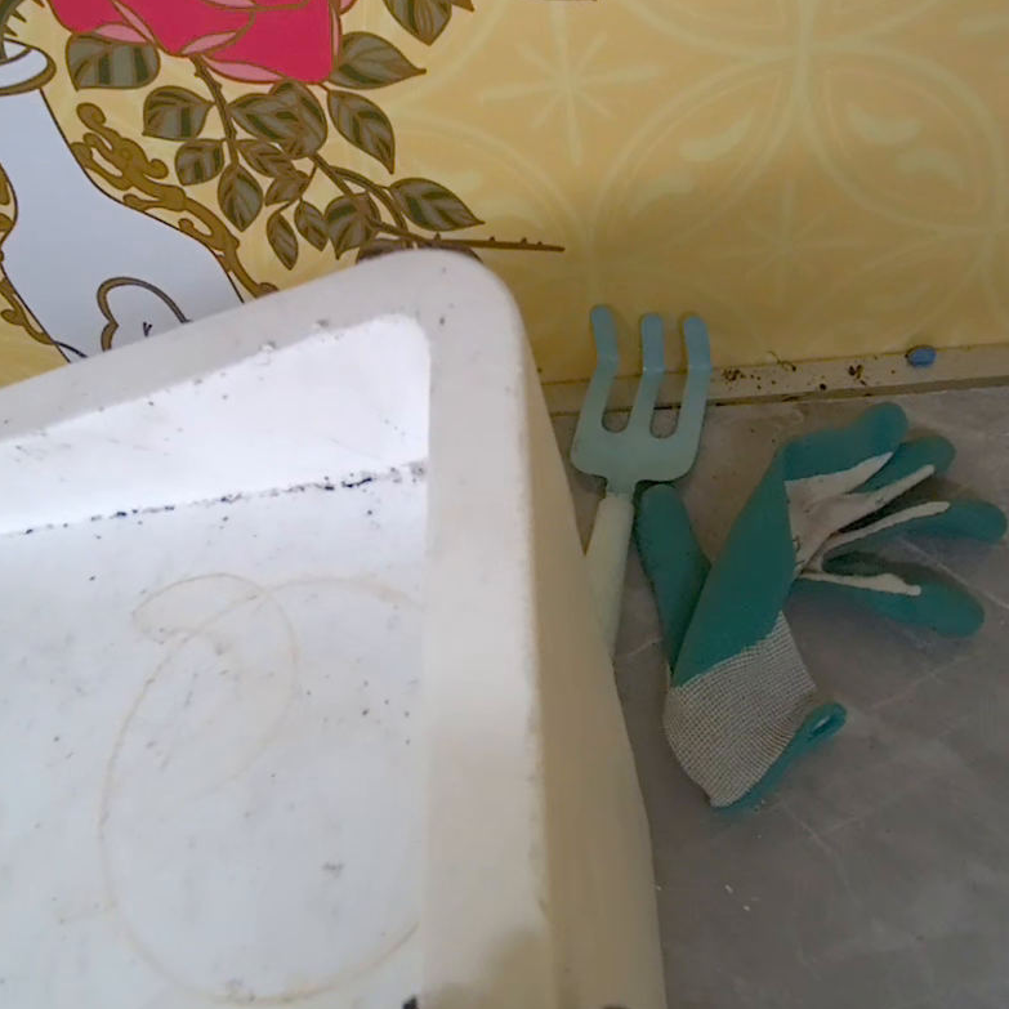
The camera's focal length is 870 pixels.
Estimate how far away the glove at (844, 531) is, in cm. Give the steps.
Real span ≈ 15.4 cm
Edge pixels: (671, 668), (952, 447)
Span in pixels = √((952 − 671)² + (668 − 447)²) = 357 px
Depth = focal length × real span ÷ span in pixels = 870 × 15.4 ÷ 357 = 37.5 cm
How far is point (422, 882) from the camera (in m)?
0.105
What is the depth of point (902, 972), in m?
0.314
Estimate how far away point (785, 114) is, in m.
0.355
